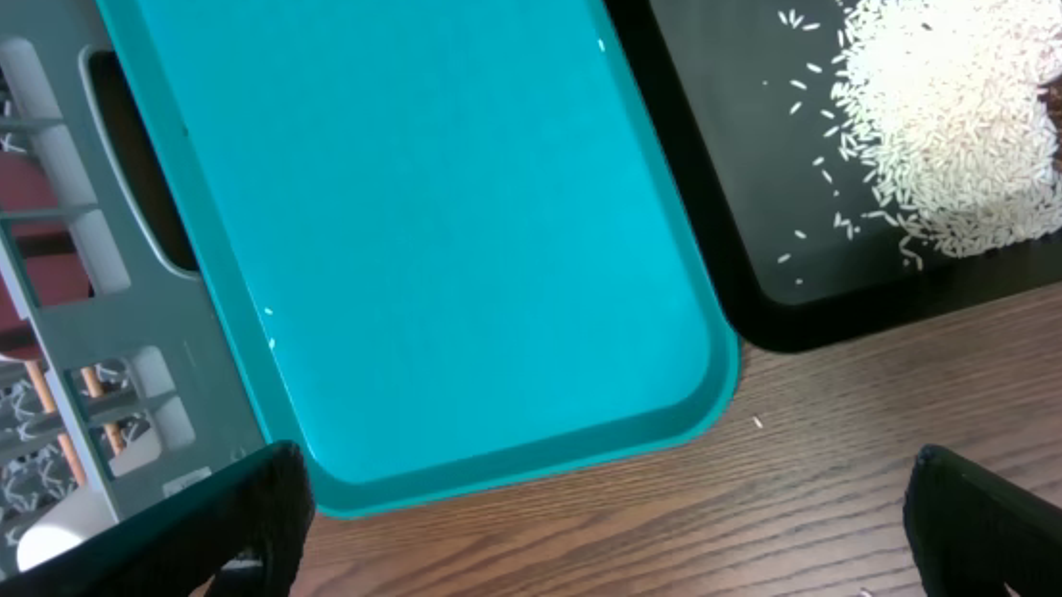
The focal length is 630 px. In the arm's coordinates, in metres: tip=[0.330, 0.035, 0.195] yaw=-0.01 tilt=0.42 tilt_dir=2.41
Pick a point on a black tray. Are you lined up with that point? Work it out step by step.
Black tray: pixel (711, 47)
Going straight down, the gripper lands at: (749, 261)
Error right in the image ≈ -0.020 m
Error up in the image ≈ 0.095 m
Image right, in the arm's axes = (cos(yaw), sin(yaw)) = (cos(-0.01), sin(-0.01)) = (1.000, -0.010)
Image up, in the arm's axes = (-sin(yaw), cos(yaw)) = (0.010, 1.000)
Move = error right × image right + error up × image up = -0.020 × (1.000, -0.010) + 0.095 × (0.010, 1.000) = (-0.019, 0.095) m
New position = tip + move = (0.330, 0.035) + (-0.019, 0.095) = (0.311, 0.130) m
Distance to move = √((-0.019)² + 0.095²) = 0.097 m
Lined up (within 0.02 m)? 0.097 ≥ 0.02, so no
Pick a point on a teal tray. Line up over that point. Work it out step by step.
Teal tray: pixel (481, 336)
Going straight down, the gripper lands at: (749, 261)
Error right in the image ≈ -0.142 m
Error up in the image ≈ -0.050 m
Image right, in the arm's axes = (cos(yaw), sin(yaw)) = (cos(-0.01), sin(-0.01)) = (1.000, -0.010)
Image up, in the arm's axes = (-sin(yaw), cos(yaw)) = (0.010, 1.000)
Move = error right × image right + error up × image up = -0.142 × (1.000, -0.010) + (-0.050) × (0.010, 1.000) = (-0.142, -0.049) m
New position = tip + move = (0.330, 0.035) + (-0.142, -0.049) = (0.188, -0.014) m
Distance to move = √((-0.142)² + (-0.049)²) = 0.150 m
Lined up to begin with (within 0.02 m)? 0.150 ≥ 0.02, so no
